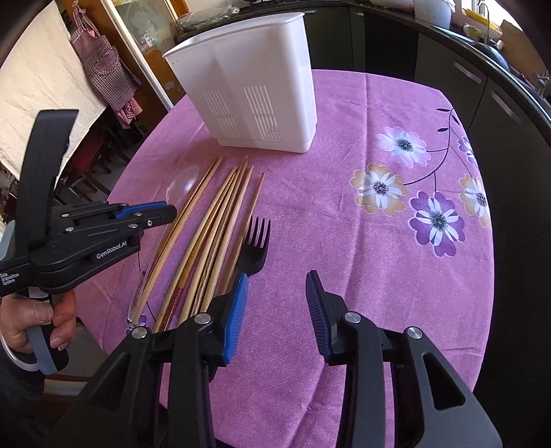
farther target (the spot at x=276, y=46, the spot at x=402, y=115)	the spot at x=402, y=115
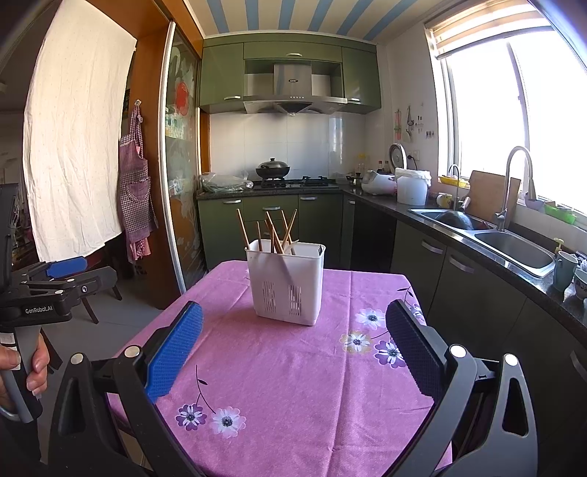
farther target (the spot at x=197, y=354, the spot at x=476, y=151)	the spot at x=476, y=151
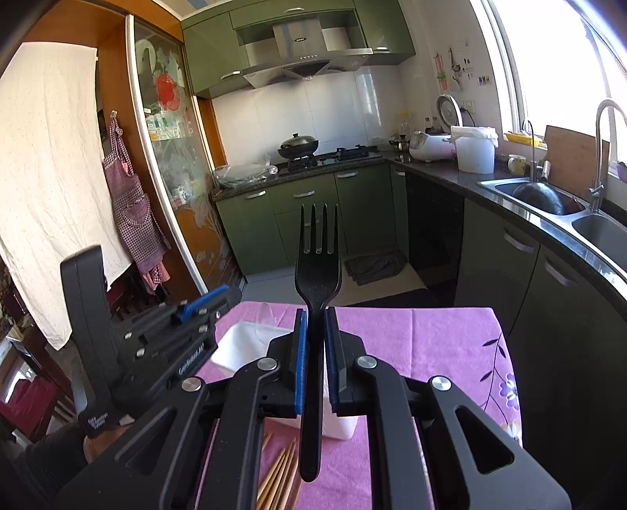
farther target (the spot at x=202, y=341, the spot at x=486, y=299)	the spot at x=486, y=299
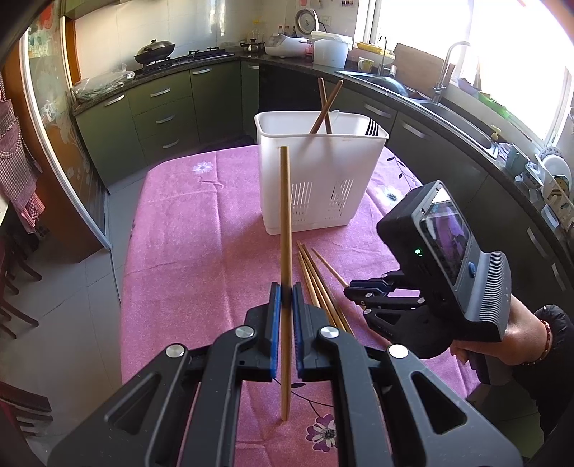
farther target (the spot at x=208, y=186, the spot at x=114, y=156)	the spot at x=114, y=156
